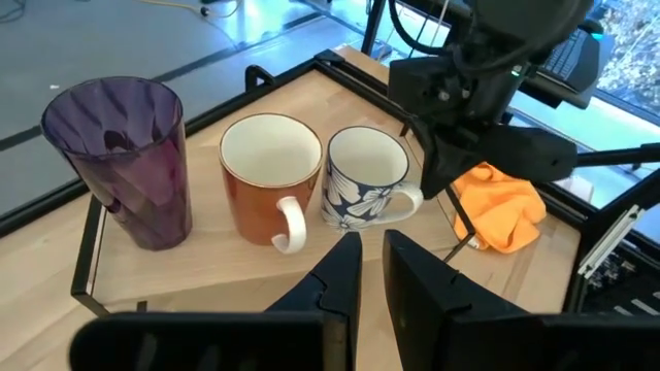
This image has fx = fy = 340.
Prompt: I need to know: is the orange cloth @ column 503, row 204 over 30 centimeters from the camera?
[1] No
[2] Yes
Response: [2] Yes

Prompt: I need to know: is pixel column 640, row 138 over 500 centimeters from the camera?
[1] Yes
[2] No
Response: [2] No

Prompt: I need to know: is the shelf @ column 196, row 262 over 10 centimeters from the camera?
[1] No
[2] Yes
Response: [2] Yes

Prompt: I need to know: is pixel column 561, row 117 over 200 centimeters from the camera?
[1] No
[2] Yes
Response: [2] Yes

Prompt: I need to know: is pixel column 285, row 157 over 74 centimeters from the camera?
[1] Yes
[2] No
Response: [2] No

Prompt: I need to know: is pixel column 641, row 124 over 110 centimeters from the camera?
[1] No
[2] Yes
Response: [2] Yes

